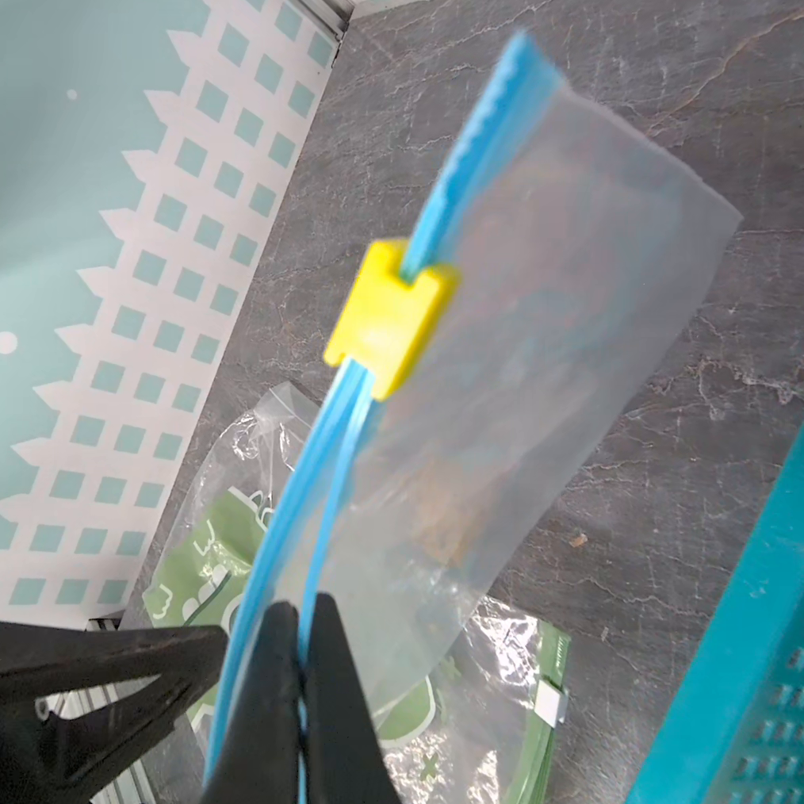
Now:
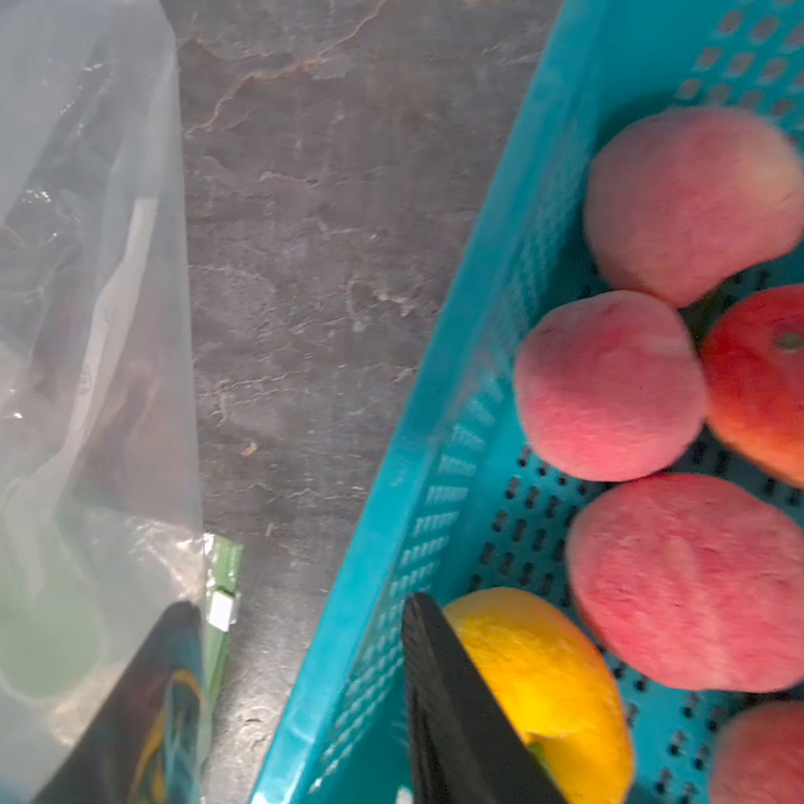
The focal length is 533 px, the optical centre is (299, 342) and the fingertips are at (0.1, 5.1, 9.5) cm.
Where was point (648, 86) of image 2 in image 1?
out of view
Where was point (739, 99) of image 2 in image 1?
out of view
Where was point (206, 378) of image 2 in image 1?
[529, 458]
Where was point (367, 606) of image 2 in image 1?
[721, 735]
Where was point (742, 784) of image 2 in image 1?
out of view
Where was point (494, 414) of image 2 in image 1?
out of view
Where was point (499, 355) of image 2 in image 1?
out of view
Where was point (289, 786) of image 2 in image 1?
out of view
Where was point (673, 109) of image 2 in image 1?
out of view
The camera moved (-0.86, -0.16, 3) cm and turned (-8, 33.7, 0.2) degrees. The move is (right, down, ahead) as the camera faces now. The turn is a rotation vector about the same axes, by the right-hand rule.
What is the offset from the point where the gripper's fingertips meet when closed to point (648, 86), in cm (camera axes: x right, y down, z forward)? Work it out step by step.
In image 1: out of view, so can't triangulate
Depth ~ 21.1 cm
Right of the camera ~ 13.9 cm
Down from the camera ~ -9.4 cm
Offset = (right, down, depth) - fingertips = (13.9, -9.4, 21.1) - (0.1, 5.1, 9.5) = (13.8, -14.5, 11.6) cm
Between the fingers? no
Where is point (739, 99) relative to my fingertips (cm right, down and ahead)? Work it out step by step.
In image 1: out of view, so can't triangulate
Depth ~ 20.8 cm
Right of the camera ~ 17.3 cm
Down from the camera ~ -8.9 cm
Offset = (right, down, depth) - fingertips = (17.3, -8.9, 20.8) - (0.1, 5.1, 9.5) = (17.2, -14.0, 11.3) cm
Between the fingers? no
